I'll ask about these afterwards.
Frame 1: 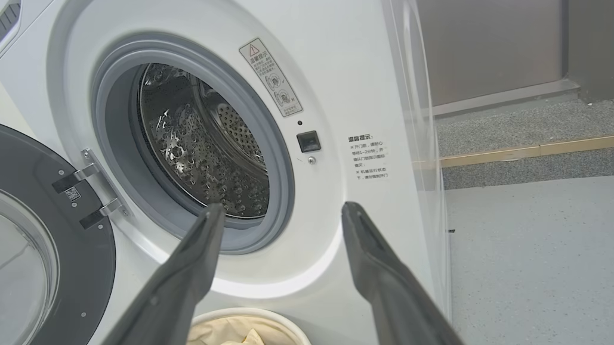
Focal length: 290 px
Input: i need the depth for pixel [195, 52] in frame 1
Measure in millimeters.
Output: 304 mm
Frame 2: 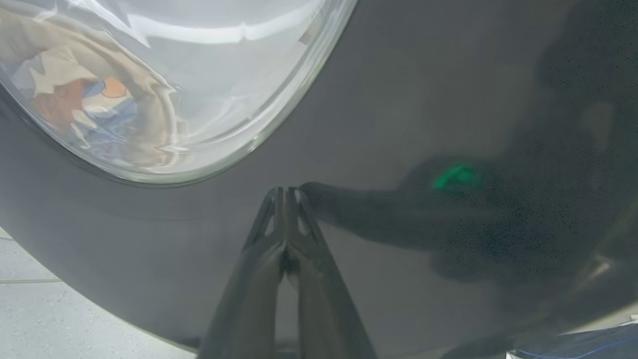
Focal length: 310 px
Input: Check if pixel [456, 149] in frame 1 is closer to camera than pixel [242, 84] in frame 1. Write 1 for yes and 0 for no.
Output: 0
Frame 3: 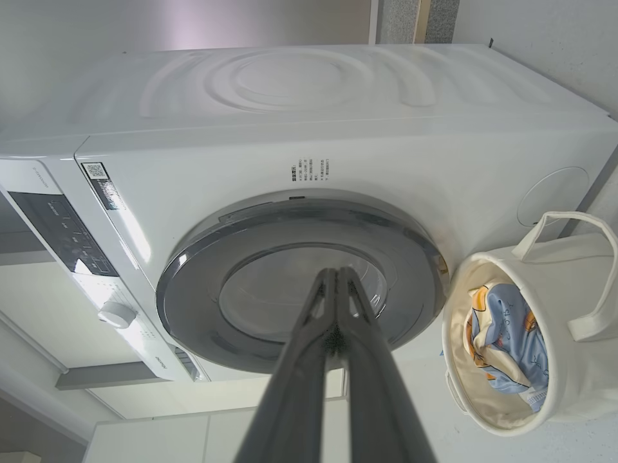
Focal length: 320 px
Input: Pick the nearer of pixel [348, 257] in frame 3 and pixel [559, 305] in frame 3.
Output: pixel [559, 305] in frame 3
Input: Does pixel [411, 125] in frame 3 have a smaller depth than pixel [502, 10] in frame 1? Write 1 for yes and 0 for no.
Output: 1
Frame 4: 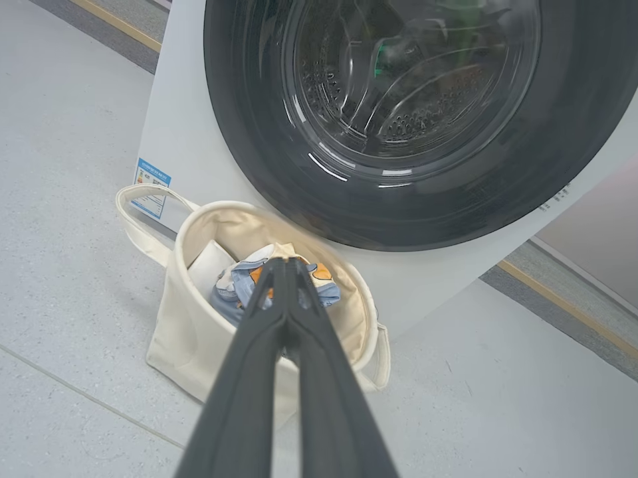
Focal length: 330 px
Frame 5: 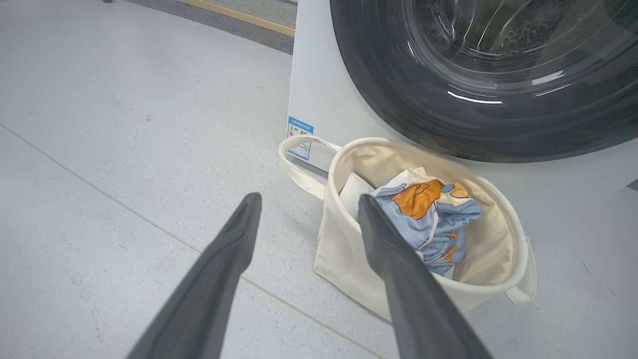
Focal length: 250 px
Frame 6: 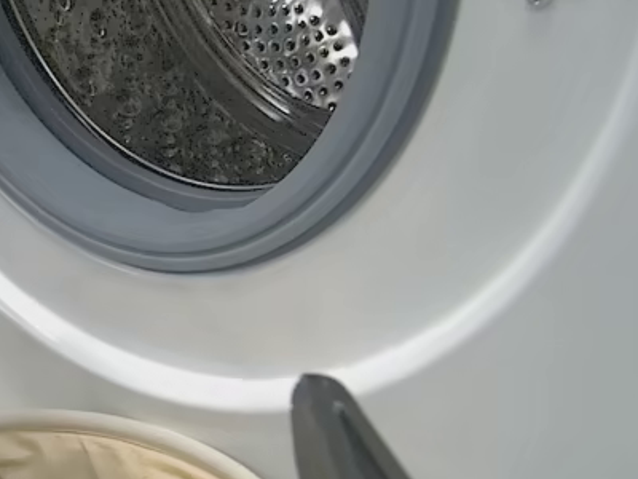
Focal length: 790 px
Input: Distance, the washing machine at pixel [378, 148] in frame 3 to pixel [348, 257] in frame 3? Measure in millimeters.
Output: 203 mm
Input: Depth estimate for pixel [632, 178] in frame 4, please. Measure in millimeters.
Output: 1254 mm
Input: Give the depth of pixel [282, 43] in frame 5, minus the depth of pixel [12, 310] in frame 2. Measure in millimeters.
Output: 792 mm
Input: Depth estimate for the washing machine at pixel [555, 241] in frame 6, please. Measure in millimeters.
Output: 320 mm
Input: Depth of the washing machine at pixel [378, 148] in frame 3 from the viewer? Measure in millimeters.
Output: 380 mm
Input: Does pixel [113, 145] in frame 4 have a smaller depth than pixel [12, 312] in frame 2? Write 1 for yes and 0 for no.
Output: 0
